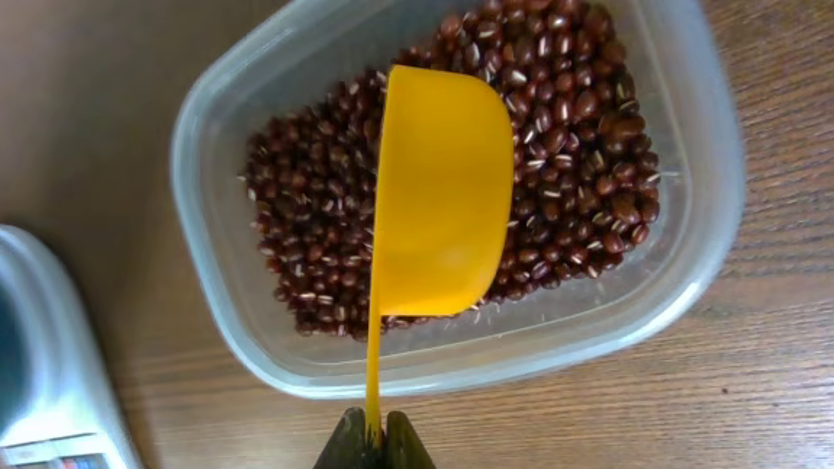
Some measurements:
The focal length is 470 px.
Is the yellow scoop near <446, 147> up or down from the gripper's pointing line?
up
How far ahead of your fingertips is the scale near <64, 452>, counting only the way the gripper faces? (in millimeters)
roughly 177 mm
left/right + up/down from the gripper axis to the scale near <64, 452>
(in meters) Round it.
left 0.23 m, then down 0.20 m
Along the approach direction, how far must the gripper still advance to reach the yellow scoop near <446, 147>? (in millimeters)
roughly 36 mm
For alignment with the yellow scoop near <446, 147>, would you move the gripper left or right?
right
